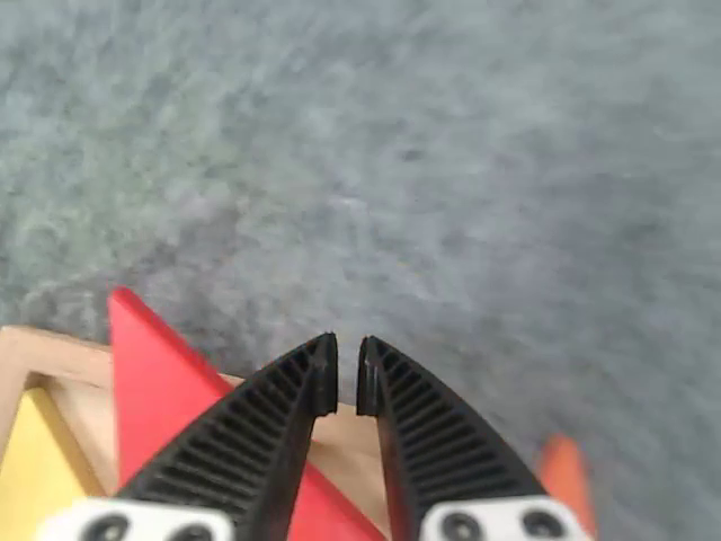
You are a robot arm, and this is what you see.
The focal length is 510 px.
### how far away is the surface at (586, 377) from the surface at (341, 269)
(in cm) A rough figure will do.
Looks like 8 cm.

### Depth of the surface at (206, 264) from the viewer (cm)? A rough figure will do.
About 16 cm from the camera.

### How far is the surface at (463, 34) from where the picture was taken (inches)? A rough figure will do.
That's 7 in.

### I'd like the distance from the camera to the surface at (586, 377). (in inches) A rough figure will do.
Estimated at 6 in.

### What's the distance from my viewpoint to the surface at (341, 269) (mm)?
159 mm from the camera.

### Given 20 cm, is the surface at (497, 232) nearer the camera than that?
Yes

